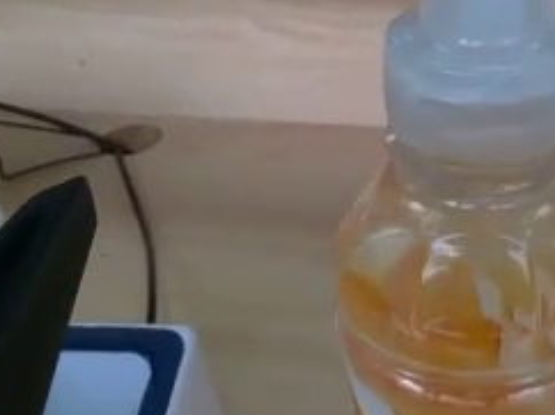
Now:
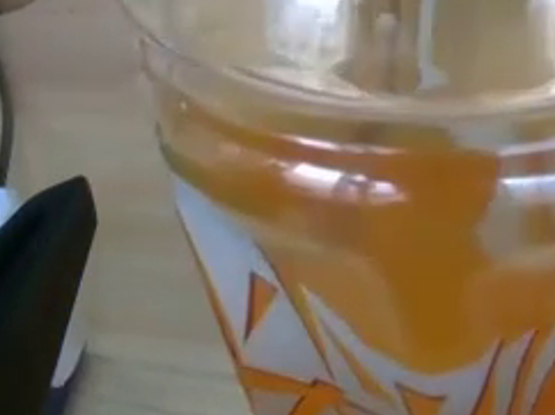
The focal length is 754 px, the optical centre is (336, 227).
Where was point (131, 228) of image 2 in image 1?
[249, 341]
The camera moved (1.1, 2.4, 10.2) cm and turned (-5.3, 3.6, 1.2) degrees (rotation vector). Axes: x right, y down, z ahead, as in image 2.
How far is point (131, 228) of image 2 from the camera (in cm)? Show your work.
Match in image 1: (249, 341)
Lens distortion: small
With the camera's turn undone = (249, 341) rotated by (5.3, -3.6, -1.2) degrees = (203, 273)
Parallax in x = 203 - 131 = 72 px
Pixels from centre = 203 - 336 = -133 px
Depth = (focal length * move right - pixels from centre * move ahead) / parallax = (754 * 1.1 - (-133) * 10.2) / 72 = (829.4 - (-1356.6)) / 72 = 2186 / 72 = 30.4 cm
